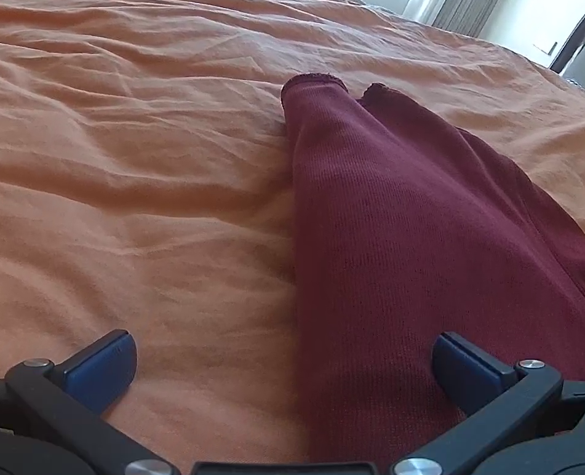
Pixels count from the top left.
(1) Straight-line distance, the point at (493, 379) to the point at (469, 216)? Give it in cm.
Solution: Roughly 11.0 cm.
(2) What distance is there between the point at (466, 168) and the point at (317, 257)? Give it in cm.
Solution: Best guess: 12.7 cm.
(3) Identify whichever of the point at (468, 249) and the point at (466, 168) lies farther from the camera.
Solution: The point at (466, 168) is further away.
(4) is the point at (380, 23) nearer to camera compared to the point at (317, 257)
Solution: nope
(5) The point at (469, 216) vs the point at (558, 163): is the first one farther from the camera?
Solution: nope
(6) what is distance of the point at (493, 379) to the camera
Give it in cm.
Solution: 10.6 cm or so.
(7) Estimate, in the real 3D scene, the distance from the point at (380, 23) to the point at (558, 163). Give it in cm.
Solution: Best guess: 38.2 cm.
